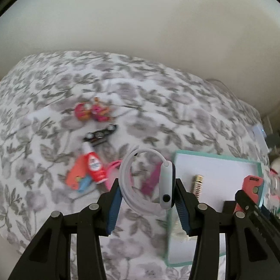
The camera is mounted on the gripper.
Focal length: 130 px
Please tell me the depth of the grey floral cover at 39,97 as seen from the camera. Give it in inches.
11.7 inches
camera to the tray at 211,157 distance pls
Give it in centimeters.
25.9 centimeters
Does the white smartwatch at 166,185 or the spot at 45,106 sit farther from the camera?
the spot at 45,106
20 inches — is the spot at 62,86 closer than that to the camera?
yes
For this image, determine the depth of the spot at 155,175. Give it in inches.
9.7 inches
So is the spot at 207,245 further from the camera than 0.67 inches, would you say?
yes
